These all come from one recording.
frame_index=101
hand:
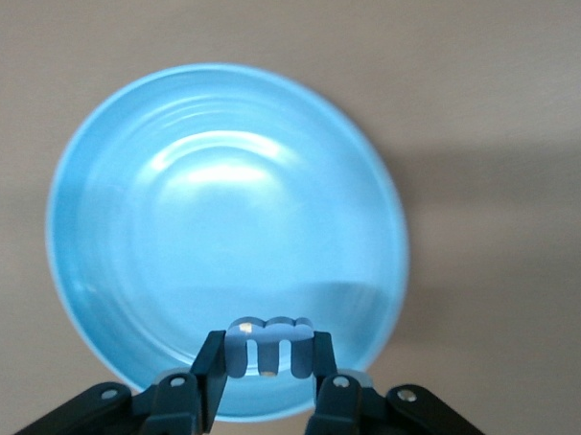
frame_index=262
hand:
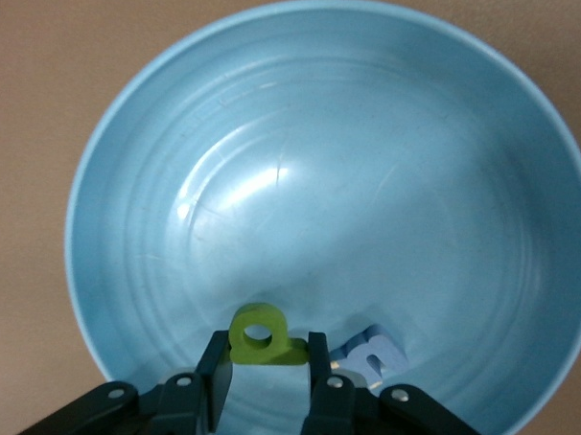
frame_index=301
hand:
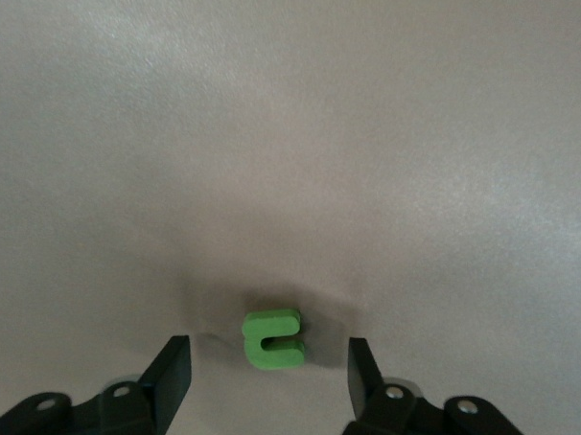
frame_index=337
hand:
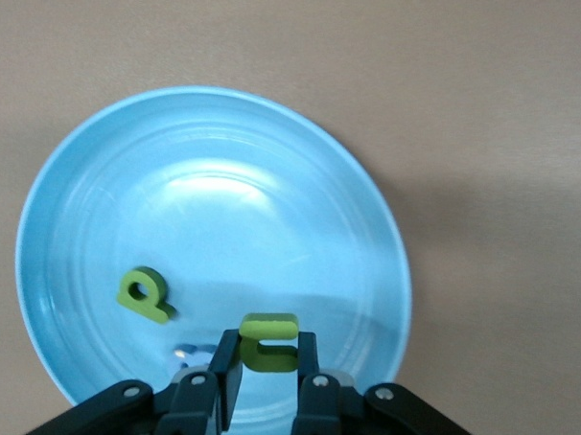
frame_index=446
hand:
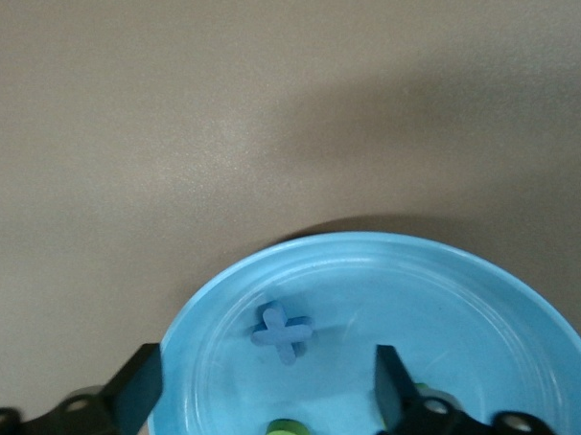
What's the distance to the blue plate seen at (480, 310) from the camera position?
Approximately 0.157 meters.
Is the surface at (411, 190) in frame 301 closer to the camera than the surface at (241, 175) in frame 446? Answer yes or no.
Yes.
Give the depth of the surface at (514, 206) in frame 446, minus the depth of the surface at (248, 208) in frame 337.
-0.037 meters.
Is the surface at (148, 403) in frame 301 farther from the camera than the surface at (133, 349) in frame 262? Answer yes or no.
No.
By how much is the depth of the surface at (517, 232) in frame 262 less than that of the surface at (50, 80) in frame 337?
0.058 meters.
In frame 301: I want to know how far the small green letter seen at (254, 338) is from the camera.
Approximately 0.153 meters.
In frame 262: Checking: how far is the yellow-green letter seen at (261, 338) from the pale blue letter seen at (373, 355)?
Approximately 0.051 meters.
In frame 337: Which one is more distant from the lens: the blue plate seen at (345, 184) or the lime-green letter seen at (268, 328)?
The blue plate.
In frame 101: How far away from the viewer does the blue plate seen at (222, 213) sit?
Approximately 0.216 meters.
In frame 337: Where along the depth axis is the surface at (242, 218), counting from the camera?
Approximately 0.193 meters.
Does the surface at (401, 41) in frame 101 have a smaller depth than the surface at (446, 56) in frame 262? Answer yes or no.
No.
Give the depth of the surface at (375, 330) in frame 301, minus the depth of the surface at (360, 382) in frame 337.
-0.026 meters.
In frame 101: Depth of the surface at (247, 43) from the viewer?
Approximately 0.202 meters.
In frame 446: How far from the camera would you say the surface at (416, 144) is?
Approximately 0.156 meters.
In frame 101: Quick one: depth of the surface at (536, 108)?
Approximately 0.186 meters.
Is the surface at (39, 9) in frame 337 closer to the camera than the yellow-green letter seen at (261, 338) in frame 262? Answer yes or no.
No.
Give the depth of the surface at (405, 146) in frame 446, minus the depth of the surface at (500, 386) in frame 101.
-0.057 meters.
